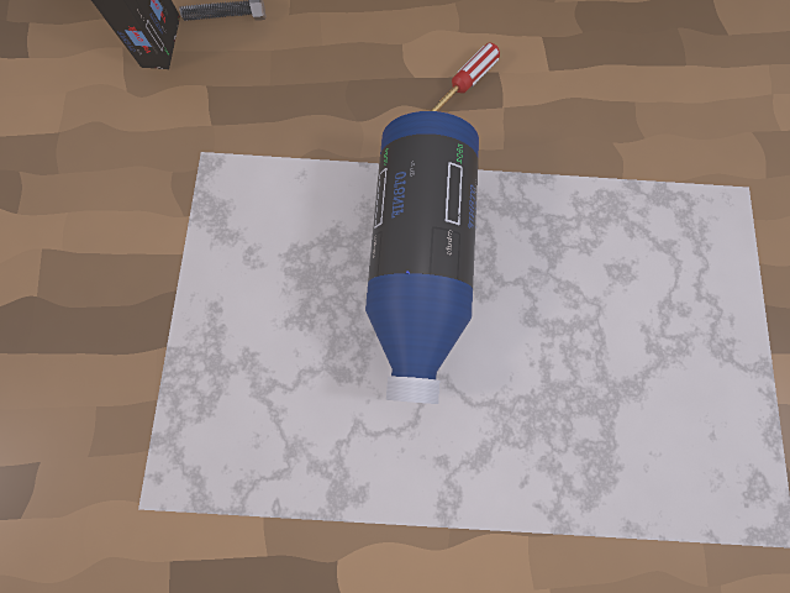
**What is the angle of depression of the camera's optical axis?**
77 deg

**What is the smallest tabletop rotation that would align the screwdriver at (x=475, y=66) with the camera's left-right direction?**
49 deg

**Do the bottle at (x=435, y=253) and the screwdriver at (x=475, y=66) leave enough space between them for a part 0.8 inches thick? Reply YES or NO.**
NO

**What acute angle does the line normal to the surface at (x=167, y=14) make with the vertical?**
90 deg

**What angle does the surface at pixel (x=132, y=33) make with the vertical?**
0 deg

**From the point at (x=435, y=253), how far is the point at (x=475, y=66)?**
6.8 inches

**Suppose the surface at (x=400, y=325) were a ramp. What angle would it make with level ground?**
38 deg

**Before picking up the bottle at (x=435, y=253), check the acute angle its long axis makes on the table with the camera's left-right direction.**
85 deg

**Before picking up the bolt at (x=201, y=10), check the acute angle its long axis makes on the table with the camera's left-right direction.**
7 deg

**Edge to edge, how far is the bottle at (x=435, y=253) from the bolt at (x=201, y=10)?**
6.0 inches

